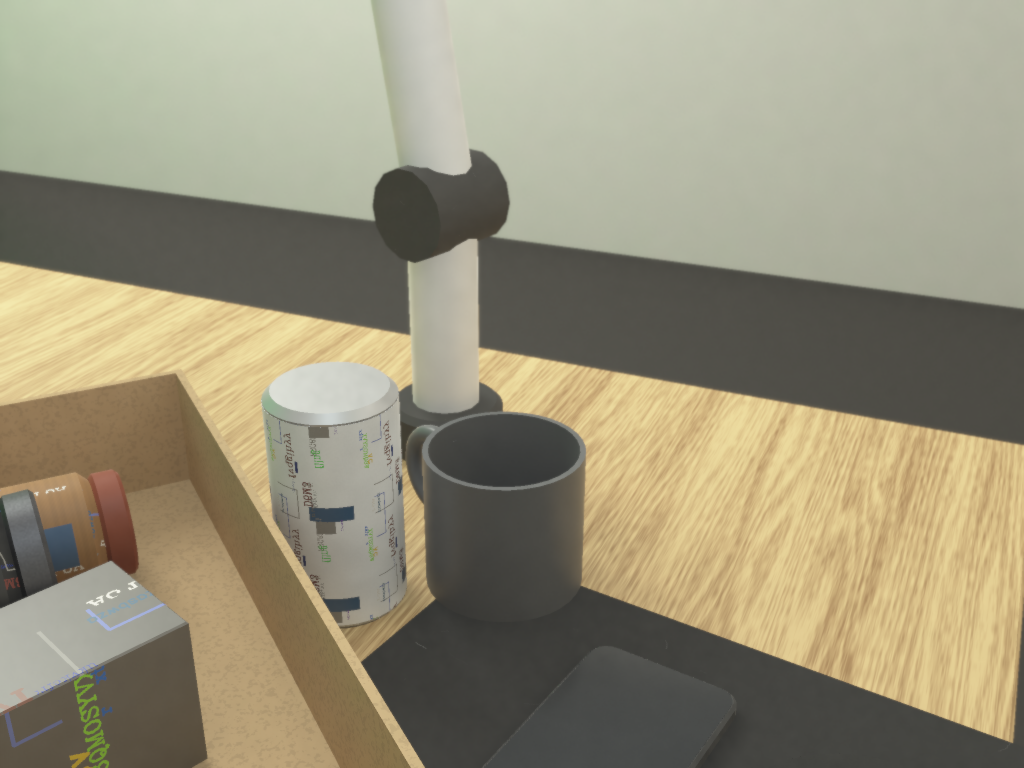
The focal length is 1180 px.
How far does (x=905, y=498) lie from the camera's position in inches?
28.14

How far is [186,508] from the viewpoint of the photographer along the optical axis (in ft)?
2.283

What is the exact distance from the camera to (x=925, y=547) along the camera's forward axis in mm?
666

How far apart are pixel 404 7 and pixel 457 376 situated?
21.9cm

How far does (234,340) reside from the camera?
929 mm

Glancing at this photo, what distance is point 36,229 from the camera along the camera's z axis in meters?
3.204

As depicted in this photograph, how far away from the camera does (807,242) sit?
283.4 cm

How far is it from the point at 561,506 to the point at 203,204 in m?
3.031

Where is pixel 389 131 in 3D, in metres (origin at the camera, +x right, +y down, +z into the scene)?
(-0.327, -0.673, 3.153)

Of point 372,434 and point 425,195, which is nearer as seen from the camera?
point 372,434

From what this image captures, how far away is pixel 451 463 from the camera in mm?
641

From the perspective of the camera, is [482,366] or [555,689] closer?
[555,689]

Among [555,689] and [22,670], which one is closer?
[22,670]

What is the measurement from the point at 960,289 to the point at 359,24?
1.633 meters

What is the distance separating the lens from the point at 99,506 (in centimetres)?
59.8

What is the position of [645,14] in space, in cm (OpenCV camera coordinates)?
(31.2, -86.5, 276.7)

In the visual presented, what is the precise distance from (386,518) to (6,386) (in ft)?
1.352
